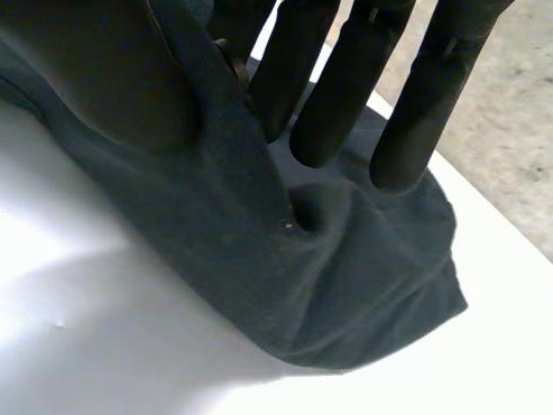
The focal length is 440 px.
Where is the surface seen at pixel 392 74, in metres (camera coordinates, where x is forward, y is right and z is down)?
(0.691, 0.182, -0.209)

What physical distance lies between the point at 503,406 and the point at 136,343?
236 mm

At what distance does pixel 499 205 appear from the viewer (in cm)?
63.6

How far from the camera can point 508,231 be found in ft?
1.936

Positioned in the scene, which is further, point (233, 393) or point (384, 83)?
point (384, 83)

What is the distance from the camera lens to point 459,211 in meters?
0.522

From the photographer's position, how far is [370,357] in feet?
0.768

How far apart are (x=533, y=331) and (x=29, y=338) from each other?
0.397 meters

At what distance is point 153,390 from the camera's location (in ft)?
0.526

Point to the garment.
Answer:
(274, 251)

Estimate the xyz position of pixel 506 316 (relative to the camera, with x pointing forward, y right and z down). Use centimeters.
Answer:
(38.1, 19.2, 9.1)

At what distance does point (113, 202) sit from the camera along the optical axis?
0.199m

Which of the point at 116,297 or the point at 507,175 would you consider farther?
the point at 507,175

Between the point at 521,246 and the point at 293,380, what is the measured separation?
0.488 m

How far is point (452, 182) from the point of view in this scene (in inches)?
23.50

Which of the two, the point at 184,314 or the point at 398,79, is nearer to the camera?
the point at 184,314

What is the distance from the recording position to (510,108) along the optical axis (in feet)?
1.996

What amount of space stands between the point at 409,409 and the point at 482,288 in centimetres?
20.0
